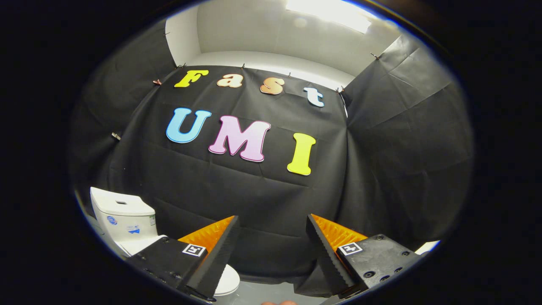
What is the Euclidean distance between point (321,124) and point (310,187)?
a: 104.2 cm
b: 57.6 cm

b

Which lies at a shorter distance from the camera: point (321,124) or point (255,157)?
a: point (321,124)
b: point (255,157)

b

How far is point (298,111) from me, looking through this camera?
a: 37.4 cm
b: 22.3 cm
c: 104.6 cm
d: 62.5 cm

c

Tell me the distance from the viewpoint to point (293,122).
a: 99.8 cm
b: 202.3 cm
c: 49.3 cm

a

Can you see whether point (261,107) or point (186,181) is farther from the camera?
a: point (186,181)
b: point (261,107)

b

